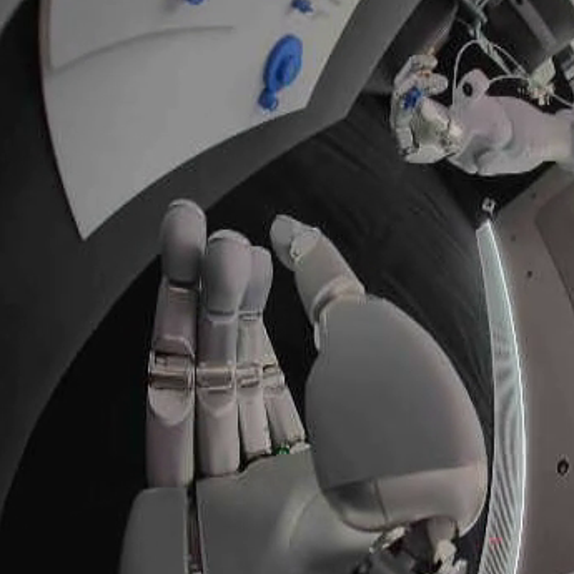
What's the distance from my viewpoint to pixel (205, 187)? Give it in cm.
28.7 cm

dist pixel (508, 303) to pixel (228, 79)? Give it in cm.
274.5 cm

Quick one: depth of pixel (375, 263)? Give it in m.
1.163 m

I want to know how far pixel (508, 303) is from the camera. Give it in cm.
161.0 cm

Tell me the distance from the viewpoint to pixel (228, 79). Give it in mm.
188 mm

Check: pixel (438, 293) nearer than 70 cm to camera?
no

